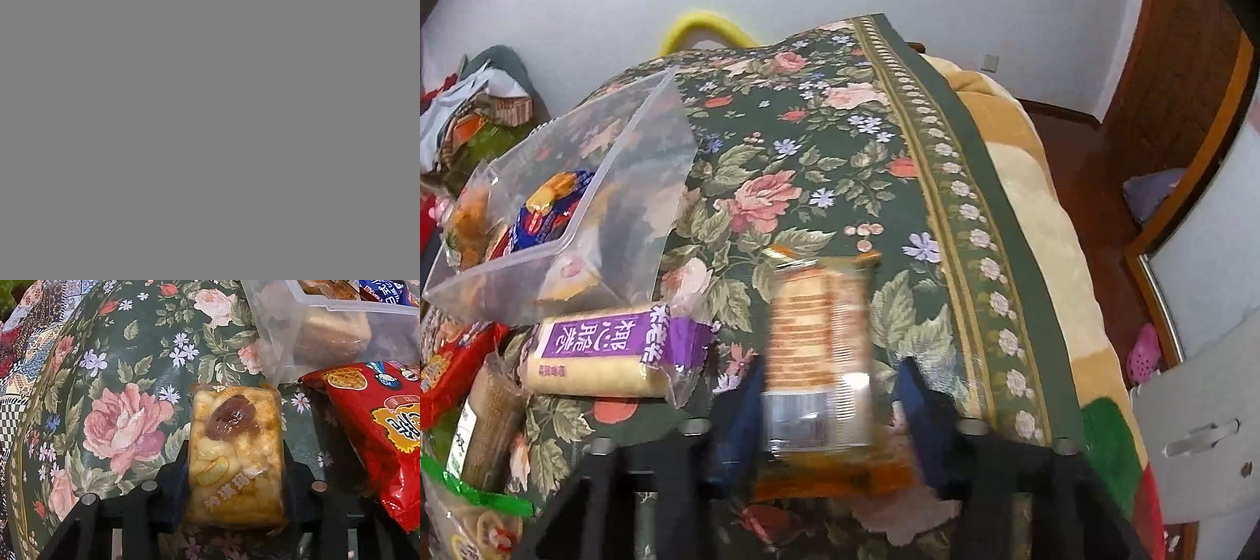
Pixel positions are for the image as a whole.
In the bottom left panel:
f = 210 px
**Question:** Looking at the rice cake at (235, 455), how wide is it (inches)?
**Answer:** 2 inches

